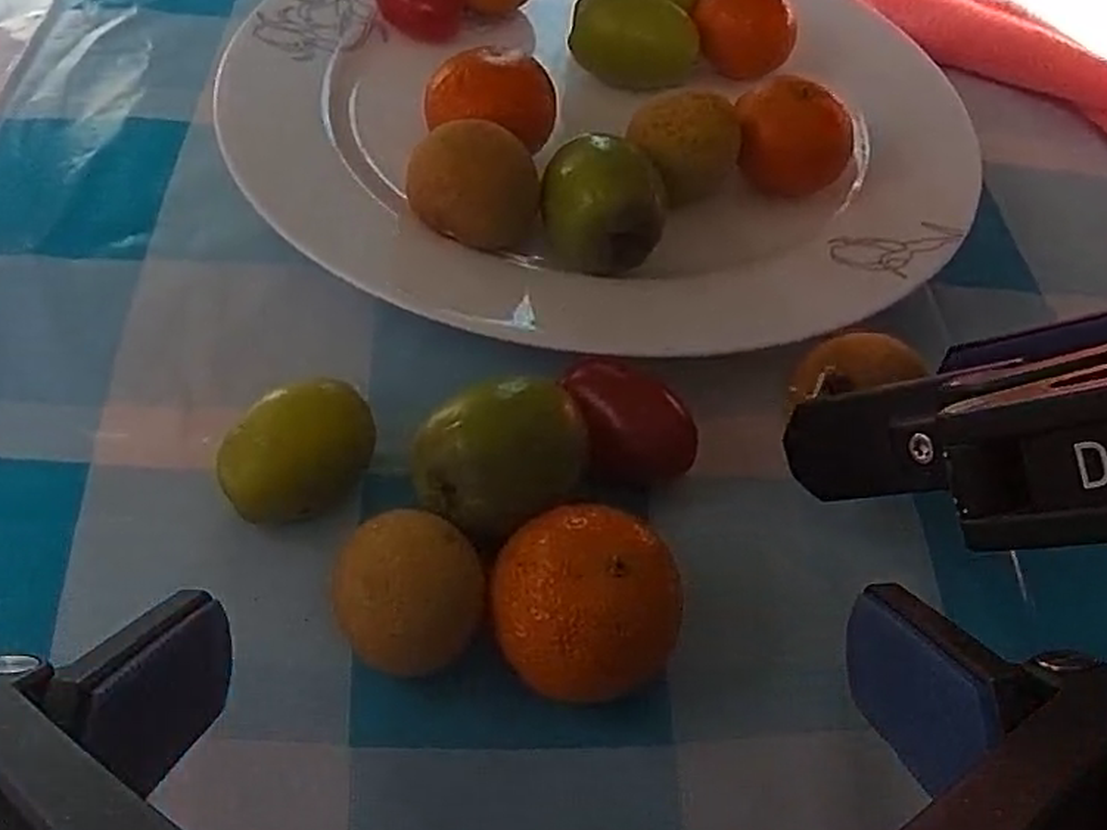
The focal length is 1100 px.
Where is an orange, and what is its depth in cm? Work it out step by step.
Location: (584, 599)
Edges: (575, 502), (597, 703)
Size in the image = √((597 − 575)² + (703 − 502)²) = 202 px
Physical size ≈ 3.3 cm
Distance from the camera = focal length × physical size ÷ size in the image = 1100 × 3.3 ÷ 202 = 18.0 cm
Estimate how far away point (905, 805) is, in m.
0.175
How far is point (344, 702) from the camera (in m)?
0.181
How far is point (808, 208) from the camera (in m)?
0.267
